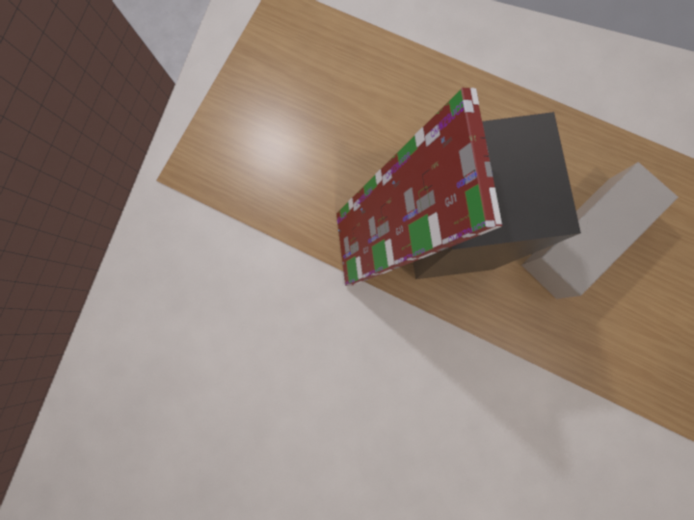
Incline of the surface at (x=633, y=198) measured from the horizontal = 0°
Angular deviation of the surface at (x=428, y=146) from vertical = 21°
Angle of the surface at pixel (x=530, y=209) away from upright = 90°
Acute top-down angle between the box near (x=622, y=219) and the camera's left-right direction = 43°
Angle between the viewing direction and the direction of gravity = 9°
